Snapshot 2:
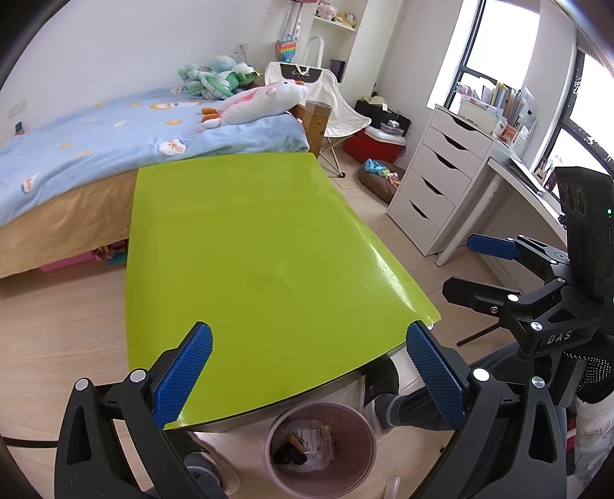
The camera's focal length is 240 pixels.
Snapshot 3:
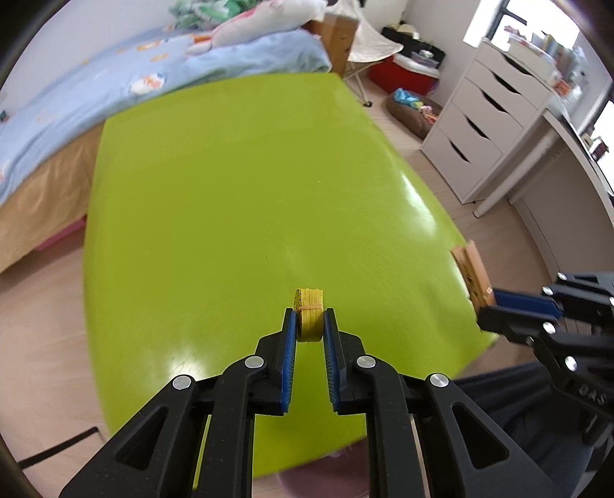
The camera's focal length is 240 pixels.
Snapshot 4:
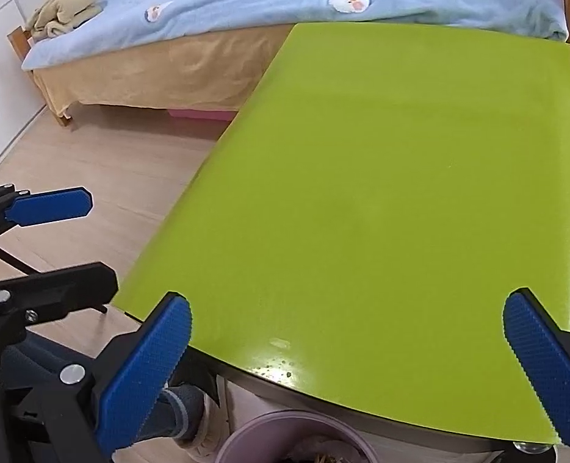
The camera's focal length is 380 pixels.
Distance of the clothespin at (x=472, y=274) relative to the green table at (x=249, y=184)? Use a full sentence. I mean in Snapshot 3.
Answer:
The estimated distance from the clothespin at (x=472, y=274) to the green table at (x=249, y=184) is 224 mm.
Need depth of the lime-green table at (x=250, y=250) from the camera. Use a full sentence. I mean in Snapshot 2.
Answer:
In camera coordinates, the lime-green table at (x=250, y=250) has a depth of 368 mm.
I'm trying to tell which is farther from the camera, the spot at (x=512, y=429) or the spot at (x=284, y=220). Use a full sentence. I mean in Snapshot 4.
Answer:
Of the pair the spot at (x=512, y=429) and the spot at (x=284, y=220), the one farther out is the spot at (x=284, y=220).
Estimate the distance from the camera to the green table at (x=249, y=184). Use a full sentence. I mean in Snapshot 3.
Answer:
From the lens, the green table at (x=249, y=184) is about 241 mm away.
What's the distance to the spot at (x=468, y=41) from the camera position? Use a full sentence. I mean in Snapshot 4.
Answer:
The spot at (x=468, y=41) is at a depth of 480 mm.
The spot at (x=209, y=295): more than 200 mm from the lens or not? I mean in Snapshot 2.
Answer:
yes
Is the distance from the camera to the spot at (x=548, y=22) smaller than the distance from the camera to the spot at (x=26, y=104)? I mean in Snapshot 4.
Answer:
yes
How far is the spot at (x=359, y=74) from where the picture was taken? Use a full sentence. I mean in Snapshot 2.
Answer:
The camera is separated from the spot at (x=359, y=74) by 1388 mm.
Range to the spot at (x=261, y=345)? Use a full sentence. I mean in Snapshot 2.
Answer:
The spot at (x=261, y=345) has a depth from the camera of 268 mm.
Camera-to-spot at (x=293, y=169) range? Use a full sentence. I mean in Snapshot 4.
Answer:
Along the camera's viewing axis, the spot at (x=293, y=169) is 413 mm out.
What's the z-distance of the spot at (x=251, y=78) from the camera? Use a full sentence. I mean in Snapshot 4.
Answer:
The camera is separated from the spot at (x=251, y=78) by 828 mm.
